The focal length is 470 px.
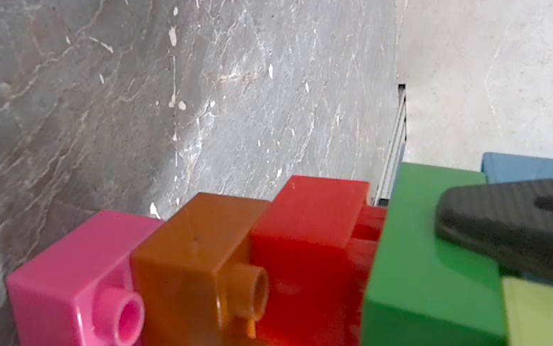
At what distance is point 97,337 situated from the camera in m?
0.081

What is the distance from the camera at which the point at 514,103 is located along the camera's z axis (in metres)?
0.705

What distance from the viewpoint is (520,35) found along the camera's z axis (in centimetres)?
65.4

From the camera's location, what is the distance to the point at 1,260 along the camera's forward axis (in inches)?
3.05

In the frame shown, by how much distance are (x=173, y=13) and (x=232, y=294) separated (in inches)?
2.99

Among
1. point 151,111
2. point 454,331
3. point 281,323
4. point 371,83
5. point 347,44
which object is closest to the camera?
point 454,331

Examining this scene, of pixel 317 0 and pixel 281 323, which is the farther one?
pixel 317 0

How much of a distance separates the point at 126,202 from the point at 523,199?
0.262 ft

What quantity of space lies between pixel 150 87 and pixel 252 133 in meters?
0.073

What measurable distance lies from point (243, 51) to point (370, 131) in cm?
29.9

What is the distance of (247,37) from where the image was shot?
176 mm

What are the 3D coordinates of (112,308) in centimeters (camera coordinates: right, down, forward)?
(-2.8, 2.2, 7.9)

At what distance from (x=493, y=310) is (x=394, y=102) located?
1.831 feet

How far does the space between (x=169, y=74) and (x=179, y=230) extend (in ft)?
0.165

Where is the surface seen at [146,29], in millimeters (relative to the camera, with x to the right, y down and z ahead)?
(-33, -34, 114)

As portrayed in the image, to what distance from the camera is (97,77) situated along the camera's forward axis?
0.321ft

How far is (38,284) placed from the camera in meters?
0.077

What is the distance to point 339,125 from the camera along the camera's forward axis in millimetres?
332

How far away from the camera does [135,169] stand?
0.115m

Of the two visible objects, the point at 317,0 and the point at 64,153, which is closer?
the point at 64,153

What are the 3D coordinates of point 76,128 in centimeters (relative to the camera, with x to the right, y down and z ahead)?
(-4.2, -0.9, 9.3)

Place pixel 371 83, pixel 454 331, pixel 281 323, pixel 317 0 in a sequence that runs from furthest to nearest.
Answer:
pixel 371 83 > pixel 317 0 > pixel 281 323 > pixel 454 331
